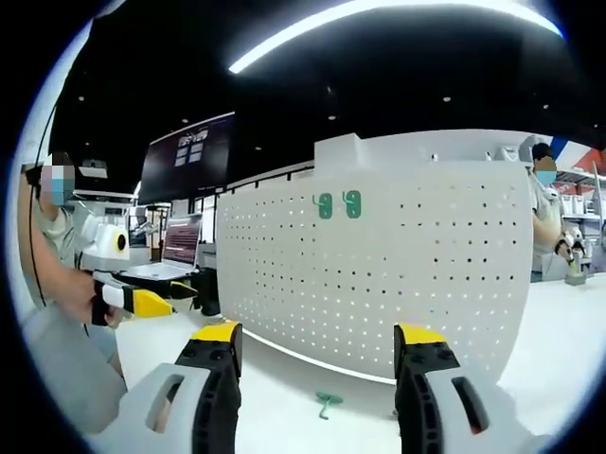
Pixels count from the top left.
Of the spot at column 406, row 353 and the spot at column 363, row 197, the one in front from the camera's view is the spot at column 406, row 353.
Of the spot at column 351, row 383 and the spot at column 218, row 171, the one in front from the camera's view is the spot at column 351, row 383.
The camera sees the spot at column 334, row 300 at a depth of 0.33 m.
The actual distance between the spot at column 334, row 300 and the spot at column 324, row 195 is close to 0.18 m.
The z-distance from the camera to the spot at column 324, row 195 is 0.34 m.
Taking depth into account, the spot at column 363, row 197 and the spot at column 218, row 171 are 0.59 m apart.
